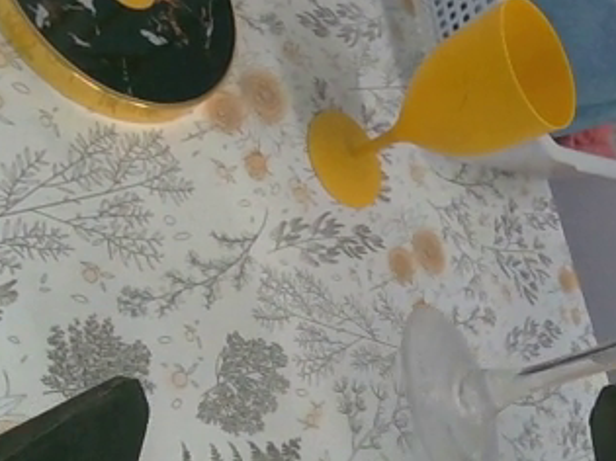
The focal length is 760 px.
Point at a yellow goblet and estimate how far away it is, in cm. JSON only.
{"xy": [493, 88], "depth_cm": 43.5}
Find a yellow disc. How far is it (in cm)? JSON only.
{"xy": [349, 174], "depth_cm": 55.8}
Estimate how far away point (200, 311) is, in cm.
43.3
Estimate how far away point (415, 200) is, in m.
0.616
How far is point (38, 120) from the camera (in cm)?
38.6
